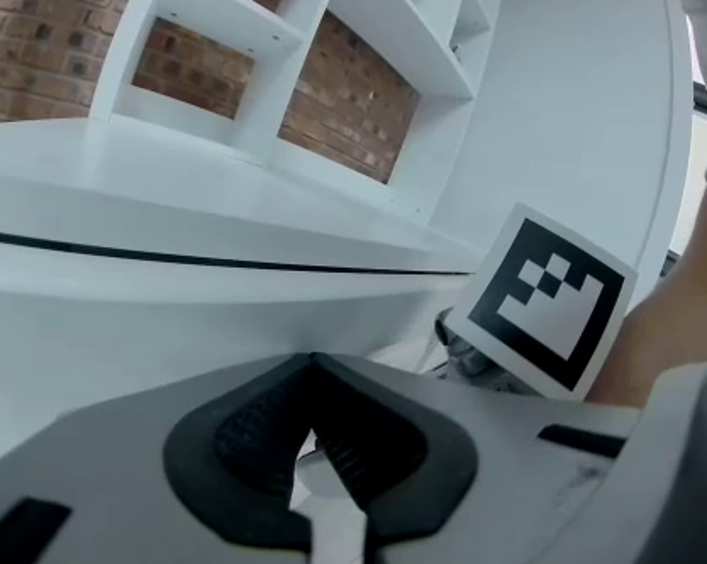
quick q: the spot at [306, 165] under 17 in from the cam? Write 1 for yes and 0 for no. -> 0
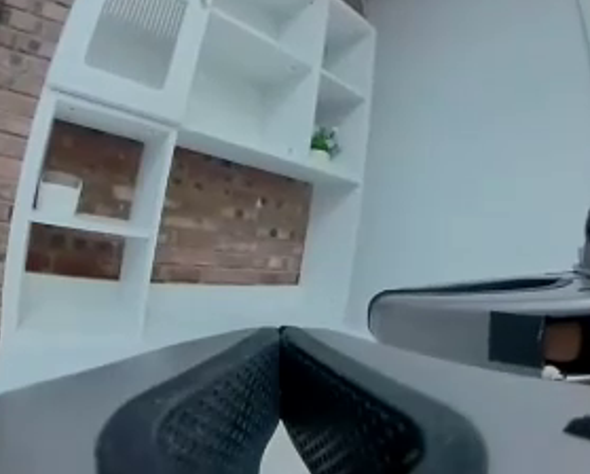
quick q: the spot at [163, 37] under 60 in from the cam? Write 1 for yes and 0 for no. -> 1
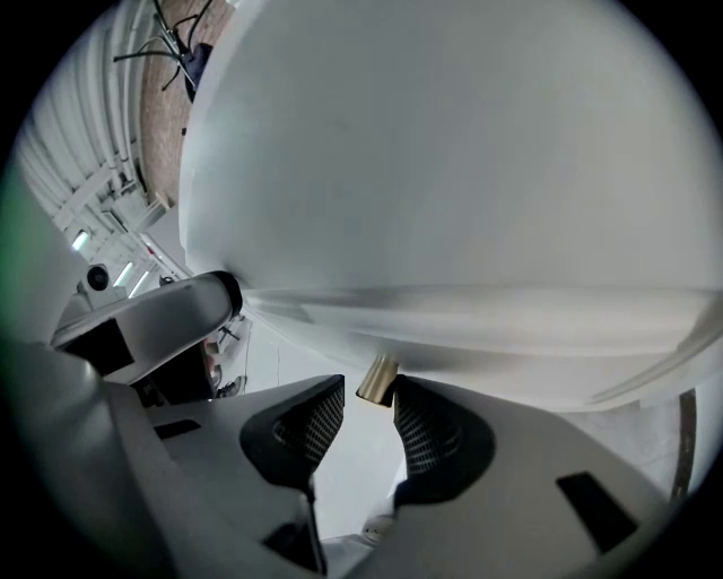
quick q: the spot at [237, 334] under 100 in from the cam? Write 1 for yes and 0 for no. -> 1
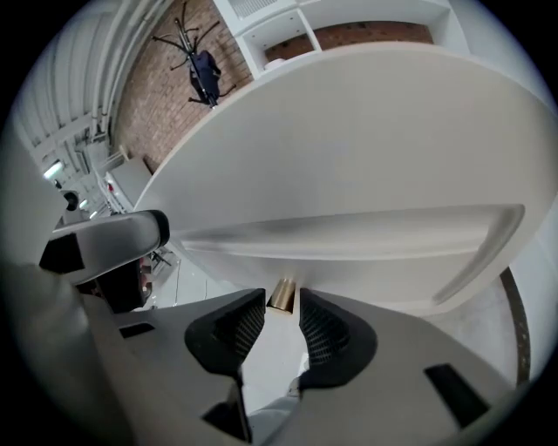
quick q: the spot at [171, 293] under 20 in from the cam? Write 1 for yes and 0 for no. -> 0
